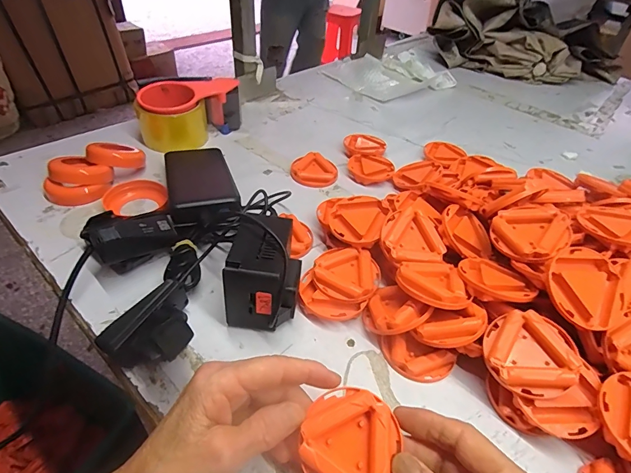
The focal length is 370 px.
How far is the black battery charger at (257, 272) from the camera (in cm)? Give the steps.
Endpoints: (261, 214), (261, 330)
Real span ≈ 10.1 cm
Span in the image = 330 - 214 = 116 px
Distance = focal length × real span / span in the image = 370 × 10.1 / 116 = 32.2 cm
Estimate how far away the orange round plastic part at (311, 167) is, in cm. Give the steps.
Endpoints: (290, 171), (337, 171)
Real span ≈ 6.5 cm
Span in the image = 337 - 290 = 47 px
Distance = focal length × real span / span in the image = 370 × 6.5 / 47 = 51.2 cm
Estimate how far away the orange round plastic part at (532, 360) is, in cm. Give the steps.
Endpoints: (484, 360), (583, 360)
Real span ≈ 7.4 cm
Span in the image = 583 - 484 = 99 px
Distance = focal length × real span / span in the image = 370 × 7.4 / 99 = 27.7 cm
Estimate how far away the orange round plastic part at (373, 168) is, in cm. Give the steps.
Endpoints: (347, 166), (394, 171)
Real span ≈ 6.6 cm
Span in the image = √((394 - 347)² + (171 - 166)²) = 47 px
Distance = focal length × real span / span in the image = 370 × 6.6 / 47 = 52.0 cm
